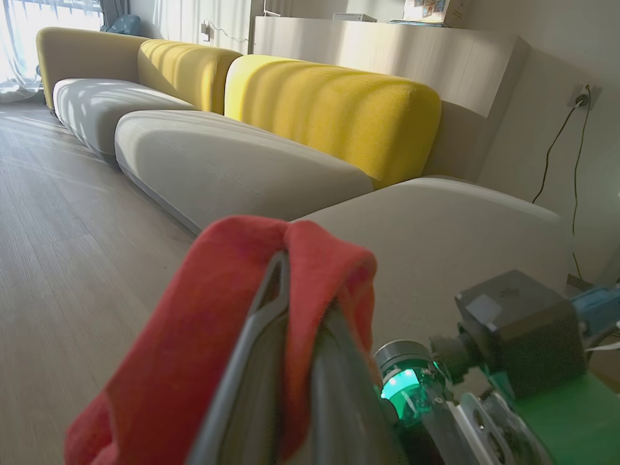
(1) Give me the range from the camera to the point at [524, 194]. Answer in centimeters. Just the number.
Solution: 136.5
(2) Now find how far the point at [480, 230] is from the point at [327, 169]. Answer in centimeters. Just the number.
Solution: 50.6
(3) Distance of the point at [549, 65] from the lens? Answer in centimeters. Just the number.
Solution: 119.6
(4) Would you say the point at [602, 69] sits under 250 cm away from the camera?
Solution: yep
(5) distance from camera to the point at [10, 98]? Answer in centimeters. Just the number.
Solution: 262.6
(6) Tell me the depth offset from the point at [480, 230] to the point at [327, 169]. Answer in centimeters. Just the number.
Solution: 29.6
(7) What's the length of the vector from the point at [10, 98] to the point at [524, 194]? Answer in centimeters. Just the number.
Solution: 393.6
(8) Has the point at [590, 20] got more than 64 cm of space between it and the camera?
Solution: yep
